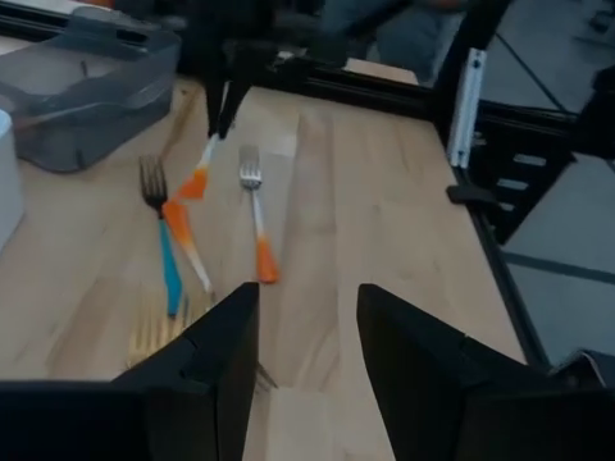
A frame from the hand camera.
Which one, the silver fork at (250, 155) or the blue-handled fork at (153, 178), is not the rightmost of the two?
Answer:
the blue-handled fork
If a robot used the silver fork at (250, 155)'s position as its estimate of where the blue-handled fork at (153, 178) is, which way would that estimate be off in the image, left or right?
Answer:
right
